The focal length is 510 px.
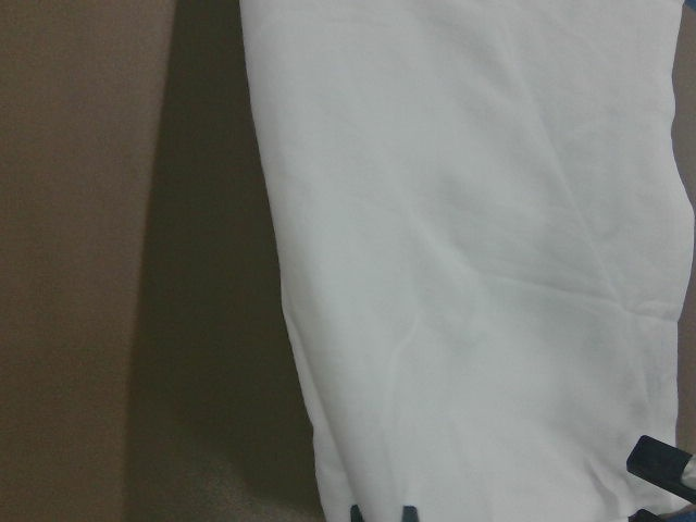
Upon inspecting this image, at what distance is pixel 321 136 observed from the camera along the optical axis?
0.600 ft

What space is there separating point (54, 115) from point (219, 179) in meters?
0.06

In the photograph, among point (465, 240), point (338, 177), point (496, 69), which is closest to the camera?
point (338, 177)

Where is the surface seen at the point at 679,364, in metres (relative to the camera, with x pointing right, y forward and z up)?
(0.229, 0.349, -0.070)

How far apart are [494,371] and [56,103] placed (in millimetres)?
211

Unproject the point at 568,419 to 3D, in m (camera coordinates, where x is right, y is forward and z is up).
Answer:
(0.118, 0.272, -0.084)

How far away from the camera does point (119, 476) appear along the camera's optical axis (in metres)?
0.17

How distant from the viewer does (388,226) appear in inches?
8.03

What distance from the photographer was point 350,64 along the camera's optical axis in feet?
0.68

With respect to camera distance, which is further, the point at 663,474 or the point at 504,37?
the point at 504,37

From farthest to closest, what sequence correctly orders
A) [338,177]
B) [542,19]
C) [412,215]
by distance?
[542,19], [412,215], [338,177]

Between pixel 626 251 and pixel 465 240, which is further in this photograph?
pixel 626 251

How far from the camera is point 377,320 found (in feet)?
0.62

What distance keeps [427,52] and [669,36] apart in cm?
24.4

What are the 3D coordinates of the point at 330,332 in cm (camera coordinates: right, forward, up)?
(-0.5, 15.1, -2.0)

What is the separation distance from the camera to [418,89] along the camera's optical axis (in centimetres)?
22.9

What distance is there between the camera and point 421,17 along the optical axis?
23.5 centimetres

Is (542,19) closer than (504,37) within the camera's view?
No

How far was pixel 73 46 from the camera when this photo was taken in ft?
0.54

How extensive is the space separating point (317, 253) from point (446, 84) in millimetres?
128

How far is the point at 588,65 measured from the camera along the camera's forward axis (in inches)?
12.14

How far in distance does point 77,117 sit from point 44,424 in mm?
98

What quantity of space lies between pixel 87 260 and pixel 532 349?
0.678ft
